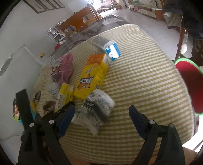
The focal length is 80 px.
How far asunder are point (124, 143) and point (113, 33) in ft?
1.30

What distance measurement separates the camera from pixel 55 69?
10.67 inches

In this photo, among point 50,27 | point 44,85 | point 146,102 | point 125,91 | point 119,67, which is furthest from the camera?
point 50,27

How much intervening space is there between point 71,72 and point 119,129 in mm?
259

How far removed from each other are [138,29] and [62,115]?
0.37 meters

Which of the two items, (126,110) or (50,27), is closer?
(126,110)

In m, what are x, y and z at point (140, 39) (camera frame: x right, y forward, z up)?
(0.136, 0.212, 0.162)

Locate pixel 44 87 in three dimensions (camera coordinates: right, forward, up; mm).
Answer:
(-382, 413, -11)

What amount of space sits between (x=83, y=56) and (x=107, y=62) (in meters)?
0.16

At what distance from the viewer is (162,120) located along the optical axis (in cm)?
10.4

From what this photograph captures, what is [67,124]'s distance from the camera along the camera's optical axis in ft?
0.26

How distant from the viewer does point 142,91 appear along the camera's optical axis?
0.15 metres

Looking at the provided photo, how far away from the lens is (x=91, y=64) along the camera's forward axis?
20.9 centimetres

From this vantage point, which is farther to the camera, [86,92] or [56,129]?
[86,92]

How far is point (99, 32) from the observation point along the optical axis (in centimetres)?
36.7

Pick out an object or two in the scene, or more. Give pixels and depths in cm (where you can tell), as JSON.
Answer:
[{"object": "yellow carton", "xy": [64, 96], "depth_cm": 20.4}, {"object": "black-and-white printed wrapper", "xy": [97, 107], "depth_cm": 13.8}, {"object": "yellow-and-white striped cloth", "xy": [145, 78], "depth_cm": 15.7}, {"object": "blue-and-white carton", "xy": [112, 50], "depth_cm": 19.5}, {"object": "tiled floor", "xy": [168, 34]}, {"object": "snack box", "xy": [92, 76], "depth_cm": 18.9}]

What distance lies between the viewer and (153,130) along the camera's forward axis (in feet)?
0.18

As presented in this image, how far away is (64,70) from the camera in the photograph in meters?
0.26
